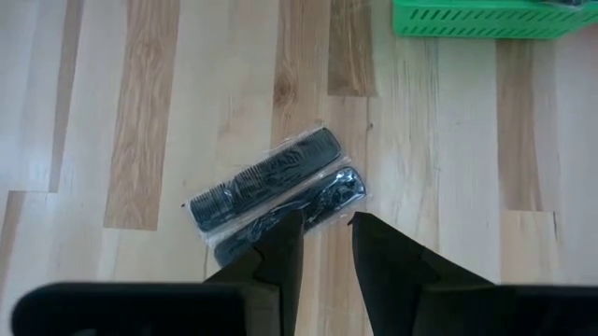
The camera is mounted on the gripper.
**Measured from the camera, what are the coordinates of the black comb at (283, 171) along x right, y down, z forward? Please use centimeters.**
(-1.3, 0.2, 23.9)

